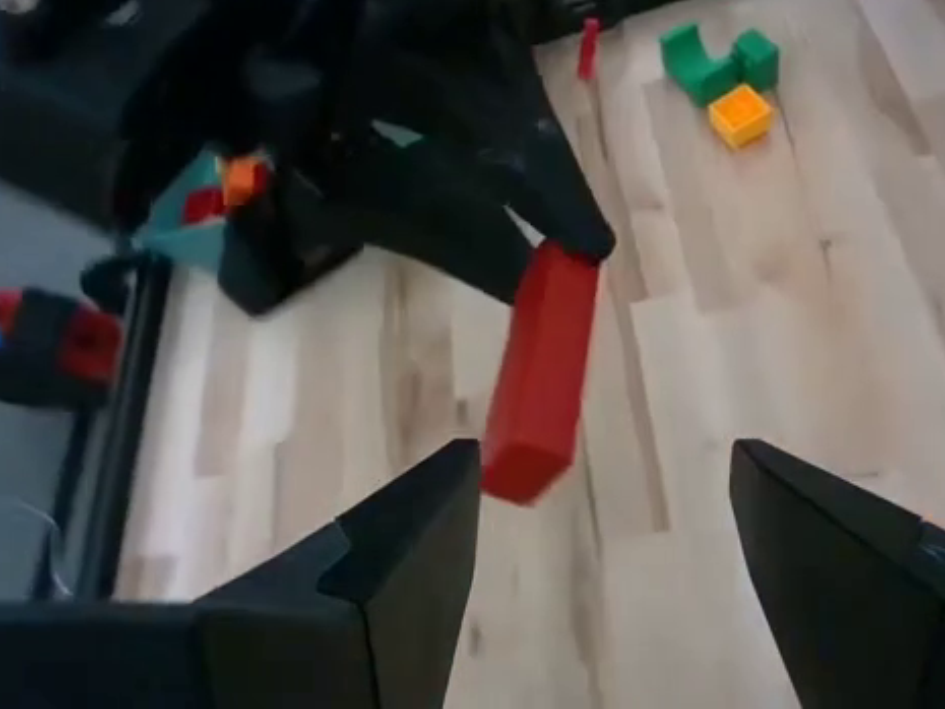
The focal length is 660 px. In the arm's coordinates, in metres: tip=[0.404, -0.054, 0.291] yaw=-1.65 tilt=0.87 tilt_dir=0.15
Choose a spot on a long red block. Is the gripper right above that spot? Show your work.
Long red block: pixel (531, 435)
Where the gripper would land: (706, 629)
Offset right in the picture ≈ -0.017 m
Offset up in the picture ≈ 0.011 m
Picture right, in the arm's axes = (cos(yaw), sin(yaw)) = (cos(-1.65), sin(-1.65)) = (-0.079, -0.997)
Picture up, in the arm's axes = (-sin(yaw), cos(yaw)) = (0.997, -0.079)
Move = offset right * picture right + offset up * picture up = -0.017 * (-0.079, -0.997) + 0.011 * (0.997, -0.079) = (0.012, 0.016) m
New position = tip + move = (0.404, -0.054) + (0.012, 0.016) = (0.416, -0.038) m
Distance to move = sqrt(0.012^2 + 0.016^2) = 0.02000 m
Lined up (within 0.02 m)? 0.02000 >= 0.02, so no
